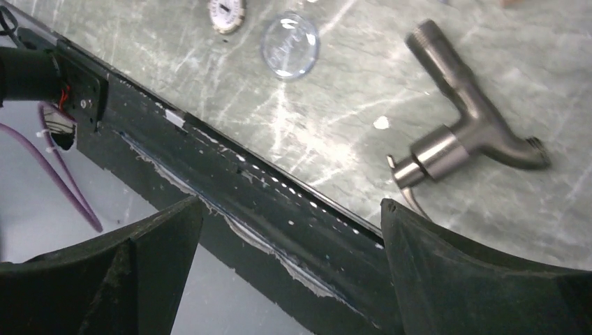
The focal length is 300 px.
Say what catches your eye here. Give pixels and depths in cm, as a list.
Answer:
- grey metal fitting (468, 132): 17.3 cm

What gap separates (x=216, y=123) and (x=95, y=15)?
216 millimetres

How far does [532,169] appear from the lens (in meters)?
0.17

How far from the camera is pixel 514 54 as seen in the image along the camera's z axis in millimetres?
173

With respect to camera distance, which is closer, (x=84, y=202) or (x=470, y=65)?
(x=470, y=65)

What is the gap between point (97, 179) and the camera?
1.328 feet

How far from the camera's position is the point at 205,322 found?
35.1cm

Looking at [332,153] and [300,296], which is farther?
[300,296]

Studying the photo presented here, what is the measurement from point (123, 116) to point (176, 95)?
9.6cm

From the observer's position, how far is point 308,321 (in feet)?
0.90

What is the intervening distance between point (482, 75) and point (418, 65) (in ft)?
0.12

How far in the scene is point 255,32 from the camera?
0.25 m

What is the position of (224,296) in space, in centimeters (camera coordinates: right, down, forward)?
(-8.3, 14.1, 32.6)

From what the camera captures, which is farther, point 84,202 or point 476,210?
point 84,202

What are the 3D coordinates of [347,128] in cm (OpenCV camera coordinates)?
(3.5, -2.8, 23.0)

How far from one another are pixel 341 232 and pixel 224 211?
0.402 feet

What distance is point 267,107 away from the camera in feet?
0.85

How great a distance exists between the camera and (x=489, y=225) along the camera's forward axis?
19.6 centimetres
